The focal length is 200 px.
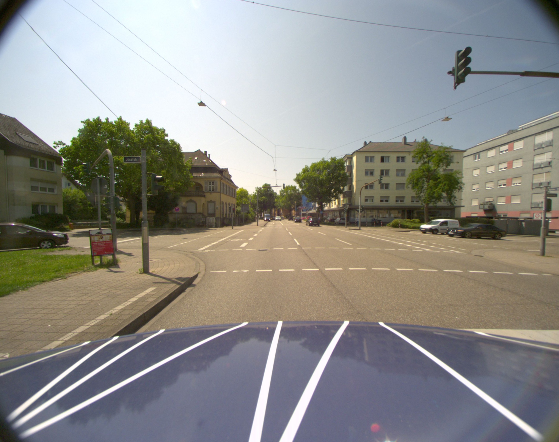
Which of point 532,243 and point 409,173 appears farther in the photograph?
point 409,173

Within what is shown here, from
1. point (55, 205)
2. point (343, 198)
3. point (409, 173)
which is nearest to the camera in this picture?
point (55, 205)

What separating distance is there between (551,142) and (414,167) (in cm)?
2118

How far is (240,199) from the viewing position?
65479 millimetres

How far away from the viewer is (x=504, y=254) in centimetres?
1067

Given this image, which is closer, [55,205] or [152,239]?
[152,239]

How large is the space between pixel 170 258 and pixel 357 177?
40.4 metres

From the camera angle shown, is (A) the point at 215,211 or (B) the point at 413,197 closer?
(A) the point at 215,211

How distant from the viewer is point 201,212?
1353 inches

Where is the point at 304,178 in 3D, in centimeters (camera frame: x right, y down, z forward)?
(508, -931, 4100)

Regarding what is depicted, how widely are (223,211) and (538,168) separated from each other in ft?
197

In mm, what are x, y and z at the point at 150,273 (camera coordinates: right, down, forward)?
(-4114, 1606, 6226)

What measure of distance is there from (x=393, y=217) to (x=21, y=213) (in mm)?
56284

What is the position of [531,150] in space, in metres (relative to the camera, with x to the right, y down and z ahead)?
(48.29, -13.97, 37.76)

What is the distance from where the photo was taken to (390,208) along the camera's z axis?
137ft

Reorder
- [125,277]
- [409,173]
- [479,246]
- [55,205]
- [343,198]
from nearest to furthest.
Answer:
1. [125,277]
2. [479,246]
3. [55,205]
4. [409,173]
5. [343,198]

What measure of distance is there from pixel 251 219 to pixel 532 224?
50.0 m

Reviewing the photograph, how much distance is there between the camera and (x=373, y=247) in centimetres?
1114

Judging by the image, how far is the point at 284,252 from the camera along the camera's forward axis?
9.77m

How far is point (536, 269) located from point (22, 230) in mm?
24217

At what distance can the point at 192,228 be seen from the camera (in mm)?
27040

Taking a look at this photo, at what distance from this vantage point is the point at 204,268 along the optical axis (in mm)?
7052

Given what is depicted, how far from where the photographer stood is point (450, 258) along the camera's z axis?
865 centimetres
